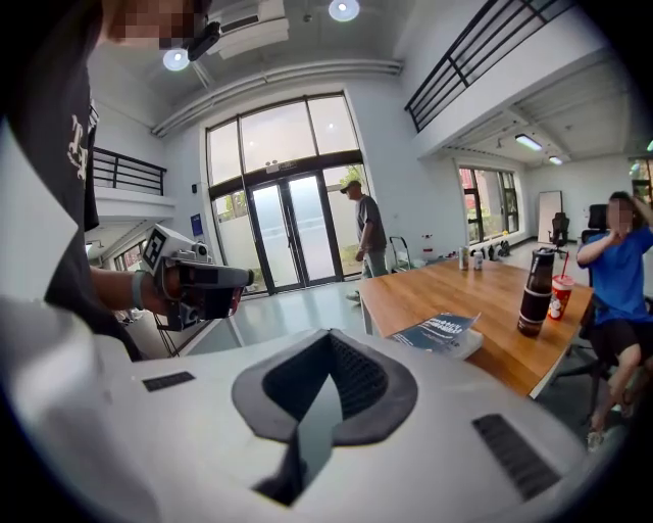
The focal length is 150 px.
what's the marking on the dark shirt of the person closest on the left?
White lettering or a white graphic
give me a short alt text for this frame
Fisheye gripper view of people in a bright, high-ceilinged workspace
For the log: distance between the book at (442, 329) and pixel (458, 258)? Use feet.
About 3.3 ft, straight-line.
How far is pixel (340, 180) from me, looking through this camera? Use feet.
Roughly 10.2 ft.
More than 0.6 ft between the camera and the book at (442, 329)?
yes
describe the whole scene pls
A fisheye view looks out over a pale grey device into a bright, white-walled room with tall glass doors and a wooden table holding drinks and a booklet. Someone in a dark shirt is close by on the left with a handheld device, a person in a cap is near the doors, and a person in a blue shirt sits on the right.
